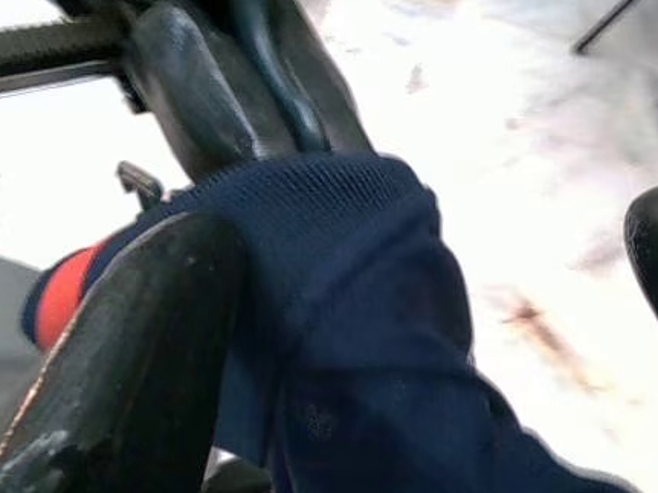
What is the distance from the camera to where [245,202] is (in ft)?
0.365

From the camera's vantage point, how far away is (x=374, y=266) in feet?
0.379

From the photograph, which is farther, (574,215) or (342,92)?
(574,215)

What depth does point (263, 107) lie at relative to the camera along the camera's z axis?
0.129m

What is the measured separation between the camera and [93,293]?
0.075 m

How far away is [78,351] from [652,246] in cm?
8.1

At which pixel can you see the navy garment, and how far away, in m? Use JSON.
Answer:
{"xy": [380, 376], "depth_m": 0.110}

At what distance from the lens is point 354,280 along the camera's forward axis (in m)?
0.113

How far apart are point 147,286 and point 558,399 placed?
35.49 inches

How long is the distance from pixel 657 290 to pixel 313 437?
6.5 centimetres

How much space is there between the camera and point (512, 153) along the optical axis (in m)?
1.070

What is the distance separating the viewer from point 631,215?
9.9cm

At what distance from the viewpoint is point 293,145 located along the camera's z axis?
0.134 m

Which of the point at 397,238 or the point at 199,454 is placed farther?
the point at 397,238

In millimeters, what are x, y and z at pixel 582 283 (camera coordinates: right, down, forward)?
(405, 58, 946)

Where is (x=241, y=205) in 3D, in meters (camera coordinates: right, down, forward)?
(-0.015, -0.007, 0.111)

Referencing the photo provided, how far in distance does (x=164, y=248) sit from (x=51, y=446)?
1.21 inches

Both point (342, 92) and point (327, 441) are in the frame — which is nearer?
point (327, 441)
